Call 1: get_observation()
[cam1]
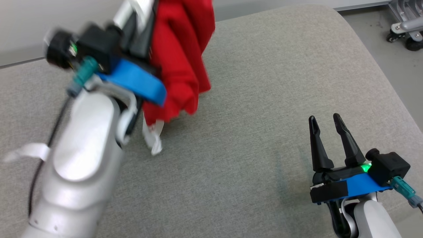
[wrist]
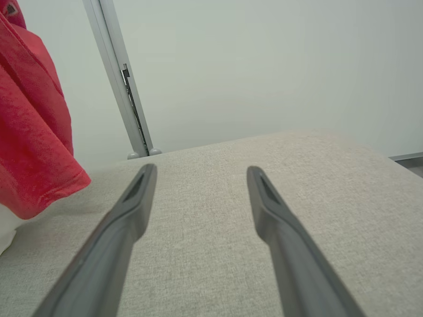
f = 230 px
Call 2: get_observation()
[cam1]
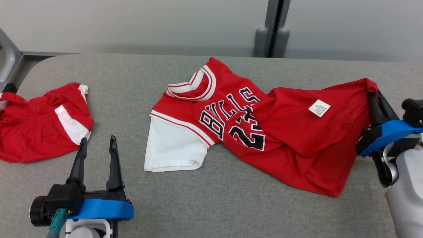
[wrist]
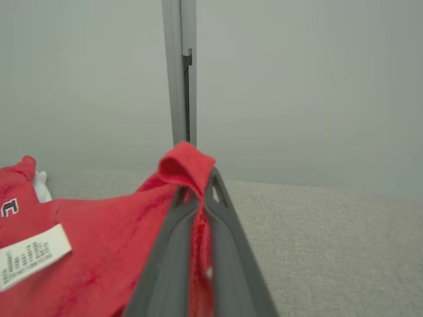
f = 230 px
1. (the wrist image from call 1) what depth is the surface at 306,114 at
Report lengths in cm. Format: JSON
{"result_cm": 70.0}
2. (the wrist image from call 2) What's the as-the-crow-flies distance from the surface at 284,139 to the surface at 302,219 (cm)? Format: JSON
{"result_cm": 31.8}
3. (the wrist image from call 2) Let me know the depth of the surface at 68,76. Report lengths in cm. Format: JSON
{"result_cm": 54.0}
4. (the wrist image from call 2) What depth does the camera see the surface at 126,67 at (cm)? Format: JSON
{"result_cm": 51.3}
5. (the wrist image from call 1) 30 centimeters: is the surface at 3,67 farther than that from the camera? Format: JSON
{"result": false}
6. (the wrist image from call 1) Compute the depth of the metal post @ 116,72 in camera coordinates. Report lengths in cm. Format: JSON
{"result_cm": 59.7}
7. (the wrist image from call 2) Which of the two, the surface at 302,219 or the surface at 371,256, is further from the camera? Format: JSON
{"result": "surface at 302,219"}
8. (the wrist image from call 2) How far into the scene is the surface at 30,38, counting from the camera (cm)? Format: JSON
{"result_cm": 50.2}
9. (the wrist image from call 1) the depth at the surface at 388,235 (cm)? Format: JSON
{"result_cm": 21.2}
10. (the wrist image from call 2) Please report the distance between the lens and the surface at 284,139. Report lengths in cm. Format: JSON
{"result_cm": 55.9}
